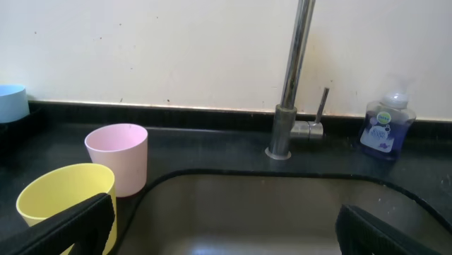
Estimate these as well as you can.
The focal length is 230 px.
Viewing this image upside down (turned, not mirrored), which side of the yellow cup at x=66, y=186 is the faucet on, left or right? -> left
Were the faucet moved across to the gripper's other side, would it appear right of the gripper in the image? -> no
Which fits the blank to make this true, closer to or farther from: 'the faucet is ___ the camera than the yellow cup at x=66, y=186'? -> farther from
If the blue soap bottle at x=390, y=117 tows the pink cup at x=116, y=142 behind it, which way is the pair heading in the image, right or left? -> right
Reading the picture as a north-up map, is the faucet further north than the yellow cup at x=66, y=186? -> yes
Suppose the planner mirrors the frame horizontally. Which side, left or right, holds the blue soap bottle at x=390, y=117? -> left
